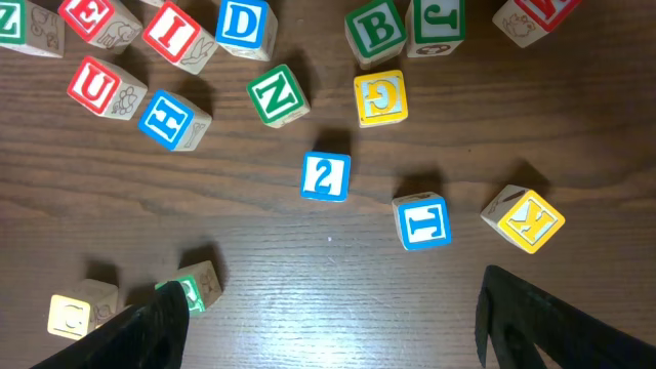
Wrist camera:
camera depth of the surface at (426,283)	24.3 cm
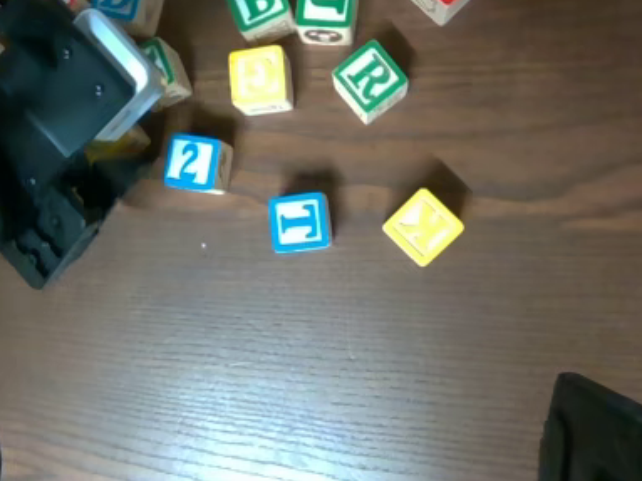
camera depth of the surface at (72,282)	34.2 cm
